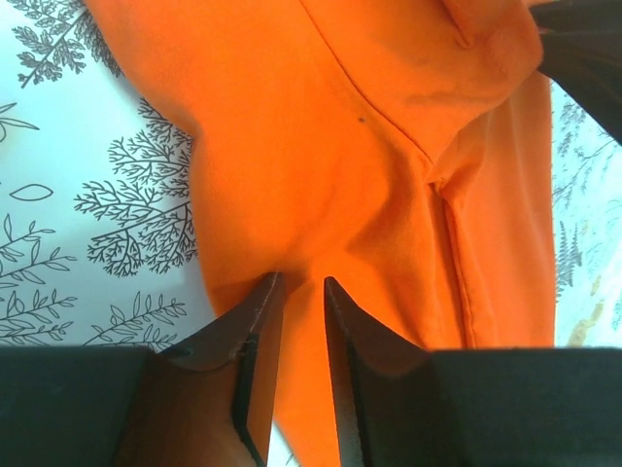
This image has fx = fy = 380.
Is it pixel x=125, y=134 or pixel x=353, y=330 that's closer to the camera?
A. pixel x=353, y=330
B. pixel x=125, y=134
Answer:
A. pixel x=353, y=330
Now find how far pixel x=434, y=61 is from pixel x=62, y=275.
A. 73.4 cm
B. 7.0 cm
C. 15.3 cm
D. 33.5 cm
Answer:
C. 15.3 cm
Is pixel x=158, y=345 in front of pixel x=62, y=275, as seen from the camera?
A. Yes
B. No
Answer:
B. No
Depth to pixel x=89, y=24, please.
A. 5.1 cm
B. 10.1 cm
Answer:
B. 10.1 cm
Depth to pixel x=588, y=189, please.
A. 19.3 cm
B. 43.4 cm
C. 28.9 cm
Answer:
C. 28.9 cm
